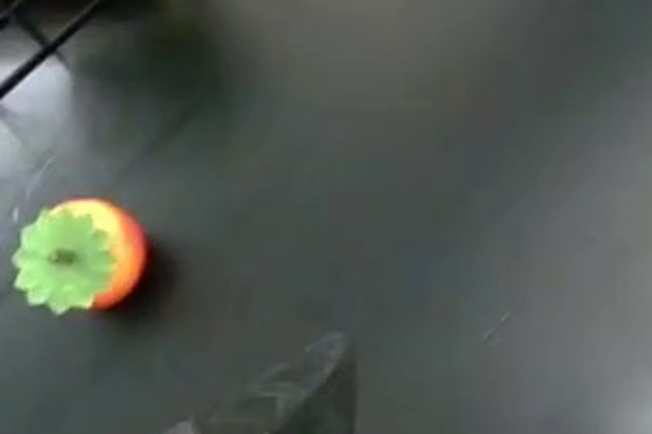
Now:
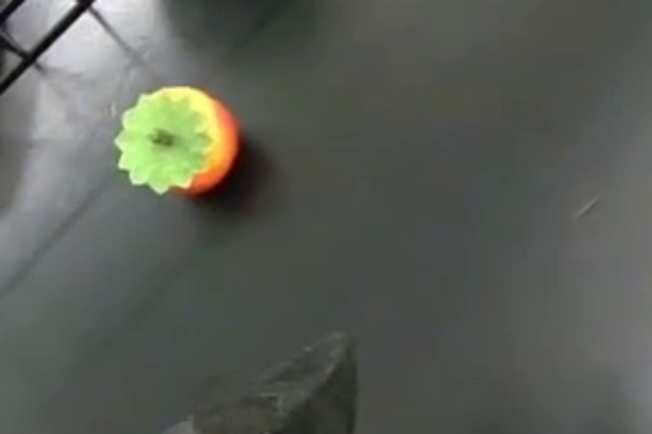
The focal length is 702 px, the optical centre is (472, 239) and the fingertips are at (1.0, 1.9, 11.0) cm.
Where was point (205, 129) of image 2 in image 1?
[109, 248]
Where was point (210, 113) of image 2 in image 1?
[115, 229]
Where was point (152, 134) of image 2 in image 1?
[51, 255]
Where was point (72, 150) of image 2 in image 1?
out of view
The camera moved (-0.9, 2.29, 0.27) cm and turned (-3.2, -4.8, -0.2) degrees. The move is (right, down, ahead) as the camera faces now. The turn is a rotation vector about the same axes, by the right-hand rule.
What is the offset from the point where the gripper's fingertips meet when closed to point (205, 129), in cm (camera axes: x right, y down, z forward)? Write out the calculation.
Match in image 1: (109, 248)
Lens distortion: small
Corrected for the turn = (109, 248) rotated by (3.2, 4.8, 0.2) degrees = (180, 208)
Parallax in y = 208 - 129 = 79 px
Pixels from centre = 208 - 239 = -31 px
Depth = (focal length * move down - pixels from centre * move ahead) / parallax = (702 * 2.29 - (-31) * 0.27) / 79 = (1607.58 - (-8.37)) / 79 = 1615.95 / 79 = 20.5 cm
Right of the camera = (x - centre x) * depth / focal length = (205 - 472) * 20.5 / 702 = -7.8 cm
Down from the camera = (y - centre y) * depth / focal length = (129 - 239) * 20.5 / 702 = -3.2 cm
Offset = (right, down, depth) - fingertips = (-7.8, -3.2, 20.5) - (1.0, 1.9, 11.0) = (-8.8, -5.1, 9.5) cm
Between the fingers? no
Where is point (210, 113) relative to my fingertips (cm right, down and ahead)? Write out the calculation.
Match in image 1: (115, 229)
Lens distortion: small
Corrected for the turn = (115, 229) rotated by (3.2, 4.8, 0.2) degrees = (186, 190)
Parallax in y = 190 - 113 = 77 px
Pixels from centre = 190 - 239 = -49 px
Depth = (focal length * move down - pixels from centre * move ahead) / parallax = (702 * 2.29 - (-49) * 0.27) / 77 = (1607.58 - (-13.23)) / 77 = 1620.81 / 77 = 21.0 cm
Right of the camera = (x - centre x) * depth / focal length = (210 - 472) * 21.0 / 702 = -7.8 cm
Down from the camera = (y - centre y) * depth / focal length = (113 - 239) * 21.0 / 702 = -3.8 cm
Offset = (right, down, depth) - fingertips = (-7.8, -3.8, 21.0) - (1.0, 1.9, 11.0) = (-8.8, -5.7, 10.0) cm
Between the fingers? no
